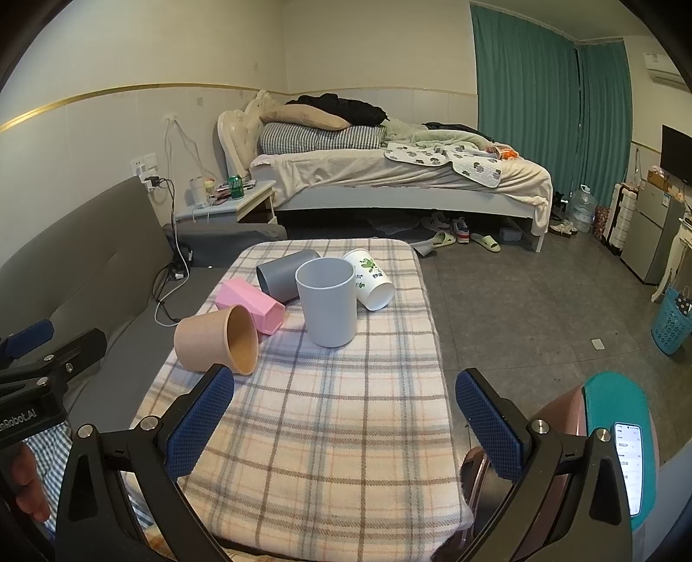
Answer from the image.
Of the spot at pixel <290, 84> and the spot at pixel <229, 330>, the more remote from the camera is the spot at pixel <290, 84>.
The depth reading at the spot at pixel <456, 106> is 222.7cm.
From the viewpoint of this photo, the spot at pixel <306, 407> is 28.2cm away.
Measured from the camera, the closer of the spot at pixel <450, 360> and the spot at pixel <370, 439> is the spot at pixel <370, 439>.
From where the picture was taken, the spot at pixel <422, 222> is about 185.9cm away.
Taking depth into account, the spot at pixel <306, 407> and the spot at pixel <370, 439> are 8.2cm apart.
